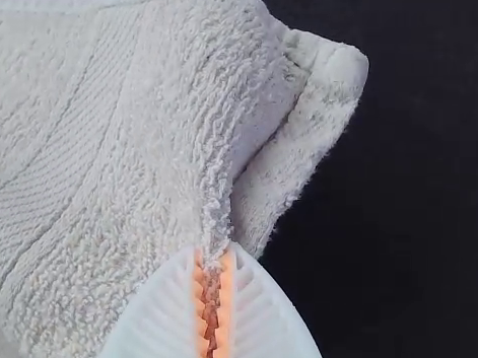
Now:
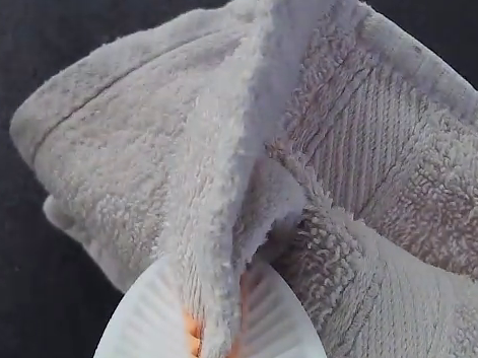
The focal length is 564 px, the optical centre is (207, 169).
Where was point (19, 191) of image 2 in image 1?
out of view
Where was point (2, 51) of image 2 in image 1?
out of view
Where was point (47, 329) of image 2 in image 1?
out of view
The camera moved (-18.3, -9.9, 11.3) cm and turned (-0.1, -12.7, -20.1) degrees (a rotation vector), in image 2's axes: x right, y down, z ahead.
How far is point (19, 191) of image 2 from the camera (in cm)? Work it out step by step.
In image 1: out of view, so can't triangulate
Depth ~ 23.9 cm
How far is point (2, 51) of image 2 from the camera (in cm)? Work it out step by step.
In image 1: out of view, so can't triangulate
Depth ~ 27.1 cm
